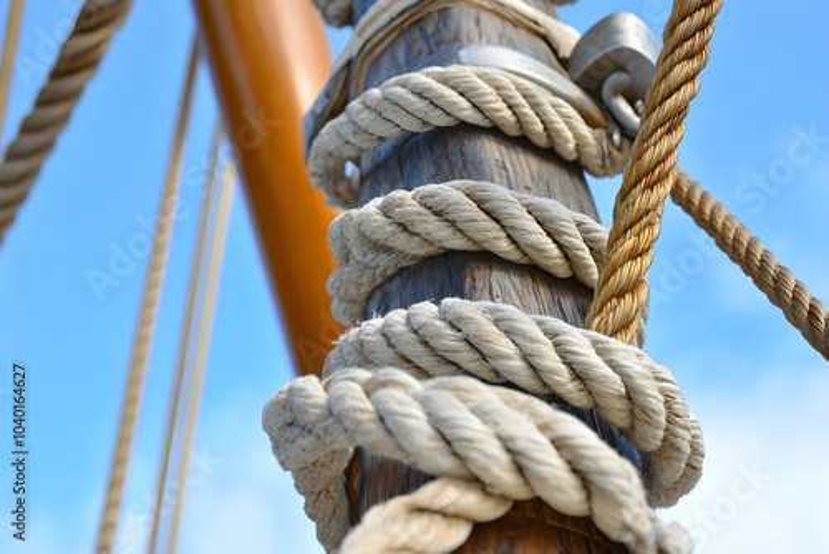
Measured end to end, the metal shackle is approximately 2.7 inches.
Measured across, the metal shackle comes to 1.9 inches.
